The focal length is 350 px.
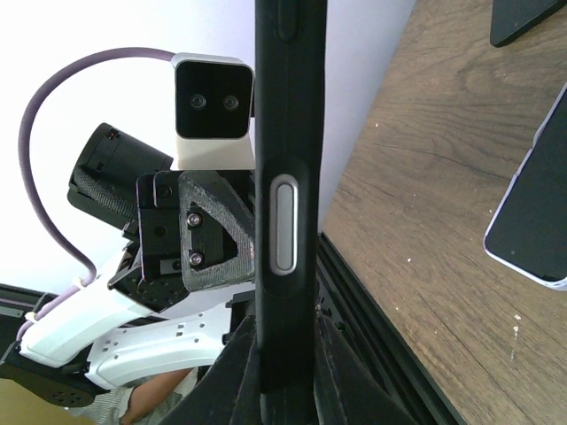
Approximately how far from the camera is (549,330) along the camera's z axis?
227mm

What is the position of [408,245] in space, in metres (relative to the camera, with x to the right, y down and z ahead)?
(0.144, 0.038, 0.392)

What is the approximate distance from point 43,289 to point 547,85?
84.0 centimetres

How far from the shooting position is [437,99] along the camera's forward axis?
1.382 ft

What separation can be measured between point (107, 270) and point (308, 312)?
321 mm

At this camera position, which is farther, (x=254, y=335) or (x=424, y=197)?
(x=424, y=197)

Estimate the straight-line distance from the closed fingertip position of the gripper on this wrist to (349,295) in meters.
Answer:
0.41

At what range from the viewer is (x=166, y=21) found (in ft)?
1.85

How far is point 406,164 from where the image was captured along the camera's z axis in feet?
1.46

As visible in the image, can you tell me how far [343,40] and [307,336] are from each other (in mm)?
655

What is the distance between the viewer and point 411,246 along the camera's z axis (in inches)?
15.21

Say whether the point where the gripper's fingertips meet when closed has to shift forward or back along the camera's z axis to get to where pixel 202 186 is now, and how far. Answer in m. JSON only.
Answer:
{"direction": "forward", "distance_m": 0.075}

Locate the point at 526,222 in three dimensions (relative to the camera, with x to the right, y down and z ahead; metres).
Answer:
(0.179, 0.008, 0.250)

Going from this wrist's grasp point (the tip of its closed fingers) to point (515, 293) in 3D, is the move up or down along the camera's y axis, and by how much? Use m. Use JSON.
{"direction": "down", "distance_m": 0.026}

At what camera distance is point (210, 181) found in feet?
0.57

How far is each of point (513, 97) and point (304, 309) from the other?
34.3cm

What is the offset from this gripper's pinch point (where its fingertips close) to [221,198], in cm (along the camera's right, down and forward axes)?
(-2.9, -4.1, 6.5)

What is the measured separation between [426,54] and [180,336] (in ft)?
1.61

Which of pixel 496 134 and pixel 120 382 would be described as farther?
pixel 120 382

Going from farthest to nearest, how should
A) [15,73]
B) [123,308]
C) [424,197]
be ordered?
[15,73] → [424,197] → [123,308]

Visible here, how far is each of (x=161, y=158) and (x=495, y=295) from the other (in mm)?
283

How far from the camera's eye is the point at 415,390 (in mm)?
320

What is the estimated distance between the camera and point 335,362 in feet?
0.22

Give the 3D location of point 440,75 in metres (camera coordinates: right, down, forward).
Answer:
(0.200, -0.172, 0.430)

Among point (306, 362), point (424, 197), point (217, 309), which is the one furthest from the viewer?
point (217, 309)

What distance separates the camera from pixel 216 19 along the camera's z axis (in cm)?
57.6

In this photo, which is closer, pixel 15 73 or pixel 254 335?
pixel 254 335
